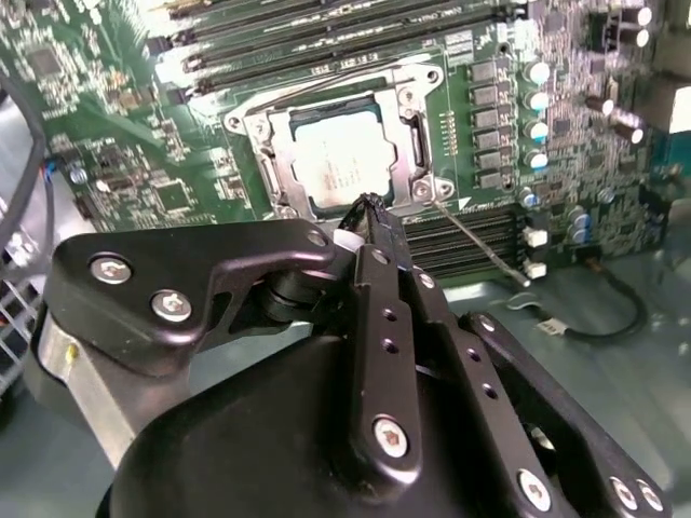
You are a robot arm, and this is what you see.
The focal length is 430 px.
Weighing the cpu at (338, 154) against the thin metal lever at (490, 255) for camera distance, the nearer is the cpu.
Measured in 3D, the distance from the cpu at (338, 154) to point (560, 496) is 166 mm.
From the lens, point (524, 187) is about 222 mm away.
Seen from the camera, of point (530, 496) and point (99, 151) the further one is point (99, 151).
The distance between the lens and point (640, 243) is 239 mm.
The estimated depth of point (100, 342) from the camera is 71 mm.
The thin metal lever at (490, 255) and point (99, 151) sit about 213 mm from each other.
